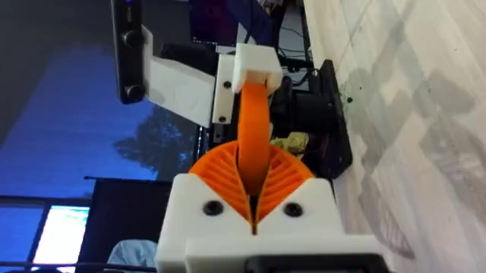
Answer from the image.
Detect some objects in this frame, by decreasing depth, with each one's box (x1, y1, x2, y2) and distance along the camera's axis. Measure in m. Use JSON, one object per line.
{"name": "computer monitor", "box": [33, 206, 90, 273], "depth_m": 2.094}
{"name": "computer monitor", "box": [189, 0, 238, 46], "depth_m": 1.961}

